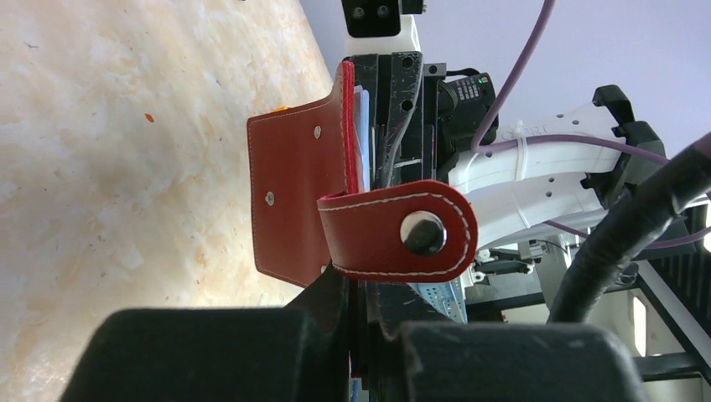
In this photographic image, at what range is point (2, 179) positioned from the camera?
0.161 meters

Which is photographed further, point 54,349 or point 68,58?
point 68,58

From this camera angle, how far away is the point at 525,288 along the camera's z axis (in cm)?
428.1

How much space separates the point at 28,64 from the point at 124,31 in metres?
0.078

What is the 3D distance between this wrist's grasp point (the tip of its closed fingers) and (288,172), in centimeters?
4.4

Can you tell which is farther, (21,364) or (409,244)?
(21,364)

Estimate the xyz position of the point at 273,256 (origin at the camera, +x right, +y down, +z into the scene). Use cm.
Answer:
(-4.1, 2.6, 17.1)

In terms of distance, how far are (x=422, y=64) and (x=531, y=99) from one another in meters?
0.556

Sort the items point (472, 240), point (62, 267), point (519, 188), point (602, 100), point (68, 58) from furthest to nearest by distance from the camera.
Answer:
point (519, 188) → point (602, 100) → point (68, 58) → point (62, 267) → point (472, 240)

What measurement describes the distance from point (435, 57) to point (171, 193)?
600 millimetres

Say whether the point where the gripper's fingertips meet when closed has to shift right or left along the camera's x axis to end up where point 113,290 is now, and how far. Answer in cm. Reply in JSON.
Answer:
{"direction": "left", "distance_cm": 13.5}

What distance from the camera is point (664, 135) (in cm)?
71.4

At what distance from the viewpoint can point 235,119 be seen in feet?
1.144

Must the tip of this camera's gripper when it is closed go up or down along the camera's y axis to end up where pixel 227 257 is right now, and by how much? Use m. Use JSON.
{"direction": "down", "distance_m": 0.026}

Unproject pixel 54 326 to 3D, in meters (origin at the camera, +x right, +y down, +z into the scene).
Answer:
(-0.141, 0.058, 0.165)

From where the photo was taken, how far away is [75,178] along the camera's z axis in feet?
0.624

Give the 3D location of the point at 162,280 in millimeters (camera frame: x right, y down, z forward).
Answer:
(-125, 50, 226)

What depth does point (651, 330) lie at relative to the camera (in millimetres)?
4575

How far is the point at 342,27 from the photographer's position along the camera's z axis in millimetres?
688

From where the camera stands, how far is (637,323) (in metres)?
4.704

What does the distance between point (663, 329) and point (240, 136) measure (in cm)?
596.6

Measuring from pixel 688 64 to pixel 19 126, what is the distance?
0.910 m

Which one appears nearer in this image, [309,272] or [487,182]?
[309,272]

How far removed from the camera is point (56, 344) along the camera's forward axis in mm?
164

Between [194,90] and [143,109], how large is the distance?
63mm

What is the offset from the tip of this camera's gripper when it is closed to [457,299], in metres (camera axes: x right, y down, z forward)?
(0.253, 0.241, 0.805)

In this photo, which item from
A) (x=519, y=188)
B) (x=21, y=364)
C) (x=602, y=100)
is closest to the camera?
(x=21, y=364)
